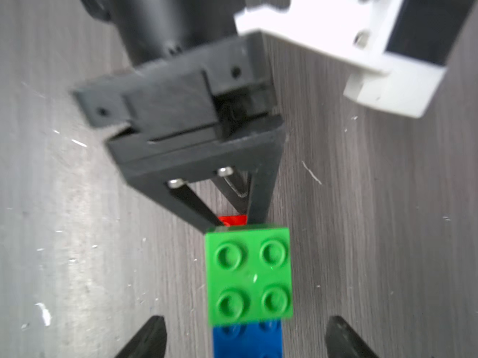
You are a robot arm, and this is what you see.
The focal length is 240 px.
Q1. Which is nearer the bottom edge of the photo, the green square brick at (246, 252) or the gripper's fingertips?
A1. The gripper's fingertips.

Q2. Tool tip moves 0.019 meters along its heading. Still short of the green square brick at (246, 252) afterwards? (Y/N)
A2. N.

